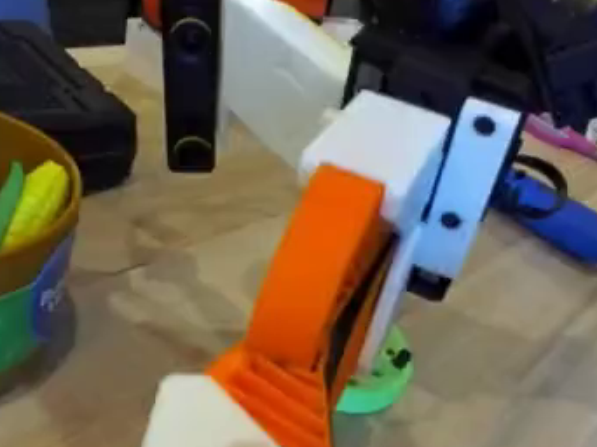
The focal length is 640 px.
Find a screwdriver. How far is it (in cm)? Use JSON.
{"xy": [575, 229], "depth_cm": 58.7}
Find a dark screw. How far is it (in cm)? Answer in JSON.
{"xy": [486, 126], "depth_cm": 20.7}
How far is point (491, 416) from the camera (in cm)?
40.7
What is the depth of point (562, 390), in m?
0.449
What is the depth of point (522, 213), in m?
0.609
